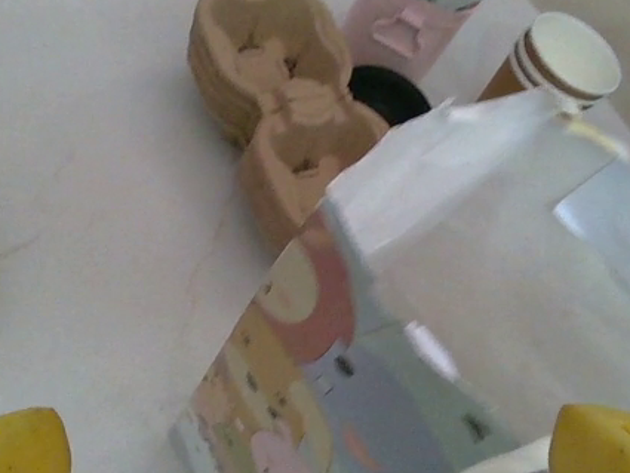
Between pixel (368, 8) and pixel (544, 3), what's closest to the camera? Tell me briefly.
That's pixel (368, 8).
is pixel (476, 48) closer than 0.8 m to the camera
yes
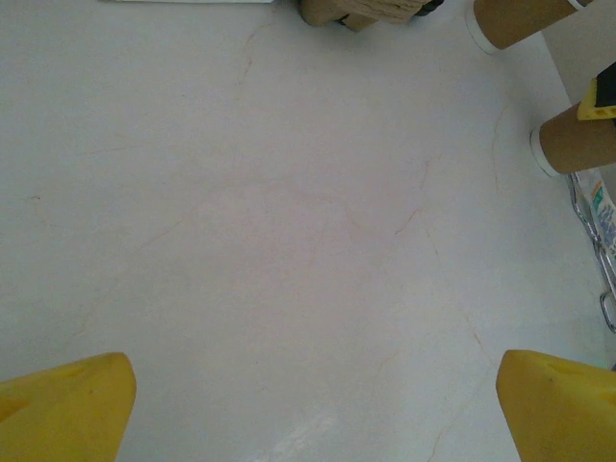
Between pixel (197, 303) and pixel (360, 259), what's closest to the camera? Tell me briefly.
That's pixel (197, 303).
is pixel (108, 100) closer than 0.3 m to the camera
yes
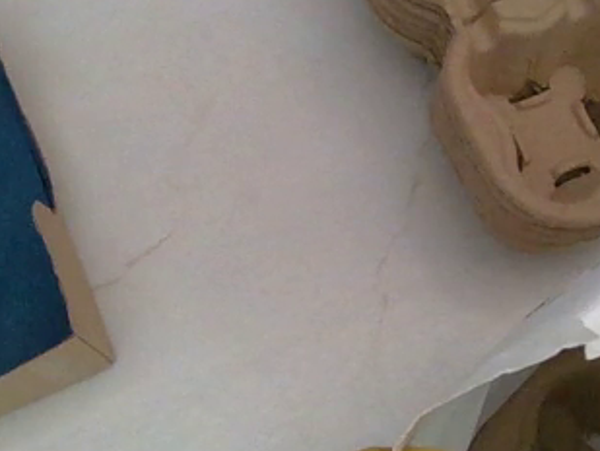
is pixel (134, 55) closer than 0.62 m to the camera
yes
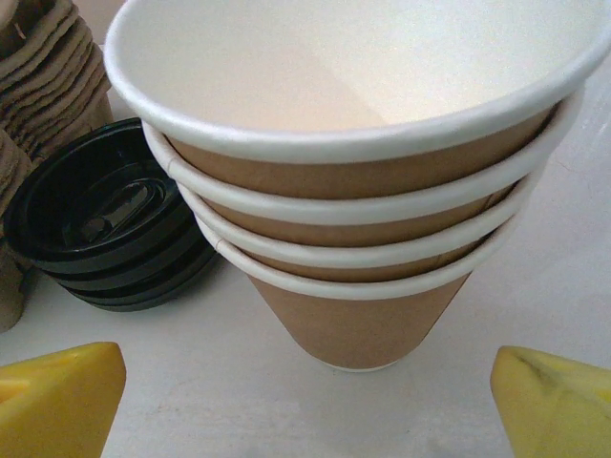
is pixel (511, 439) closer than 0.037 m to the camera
no
